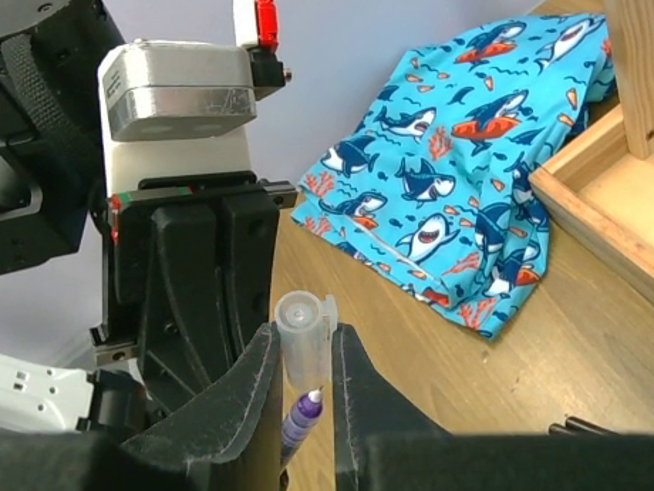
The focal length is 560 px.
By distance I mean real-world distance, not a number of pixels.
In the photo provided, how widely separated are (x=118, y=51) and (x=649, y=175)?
49.7 centimetres

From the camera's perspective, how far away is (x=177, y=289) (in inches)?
8.29

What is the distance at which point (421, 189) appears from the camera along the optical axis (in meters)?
0.649

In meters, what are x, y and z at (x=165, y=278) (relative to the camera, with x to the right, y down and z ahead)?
(-0.060, 0.012, 0.208)

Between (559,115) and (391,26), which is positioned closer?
(559,115)

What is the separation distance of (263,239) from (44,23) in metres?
0.119

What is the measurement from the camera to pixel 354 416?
0.277ft

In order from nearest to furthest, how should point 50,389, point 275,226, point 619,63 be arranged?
point 275,226, point 619,63, point 50,389

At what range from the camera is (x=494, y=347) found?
0.506 metres

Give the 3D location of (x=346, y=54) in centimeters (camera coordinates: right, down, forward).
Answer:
(2.5, -24.4, 72.4)

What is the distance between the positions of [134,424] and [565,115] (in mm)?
514

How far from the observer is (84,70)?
0.774 feet

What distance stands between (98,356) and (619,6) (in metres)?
0.419

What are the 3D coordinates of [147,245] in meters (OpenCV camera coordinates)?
(-0.069, 0.000, 0.214)

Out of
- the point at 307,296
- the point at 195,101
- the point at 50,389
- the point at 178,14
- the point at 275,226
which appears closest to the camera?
the point at 307,296

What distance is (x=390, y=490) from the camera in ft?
0.110

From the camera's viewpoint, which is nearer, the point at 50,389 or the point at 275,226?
the point at 275,226

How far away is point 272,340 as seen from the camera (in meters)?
0.130

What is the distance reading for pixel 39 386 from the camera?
19.74 inches

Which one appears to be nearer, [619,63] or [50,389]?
[619,63]

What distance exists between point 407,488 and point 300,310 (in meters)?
0.107

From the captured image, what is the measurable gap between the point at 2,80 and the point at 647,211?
49.8 centimetres

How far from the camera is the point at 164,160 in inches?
8.37
